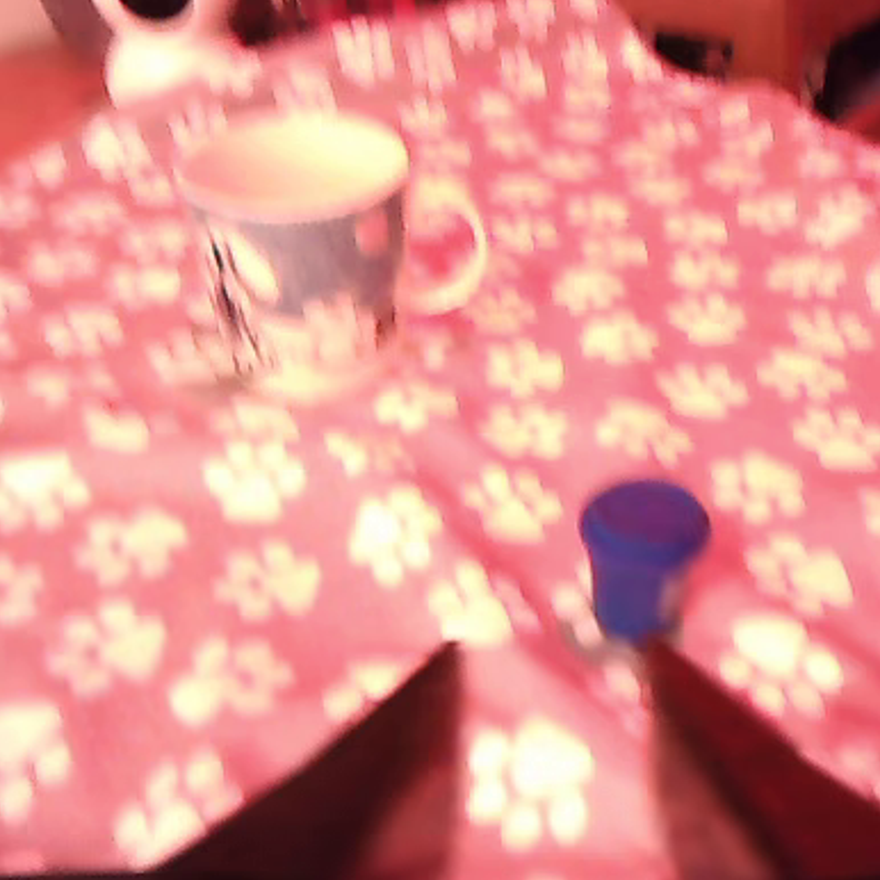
Query: Find the real distance, not the image one, between the dark blue coffee capsule near (646, 552) and the coffee cup near (302, 247).
Result: Around 16.2 centimeters.
Query: How far should the jaws open to grab the dark blue coffee capsule?
Result: Around 3.1 centimeters.
Query: Quick question, how long is the dark blue coffee capsule?
Result: Around 4.3 centimeters.
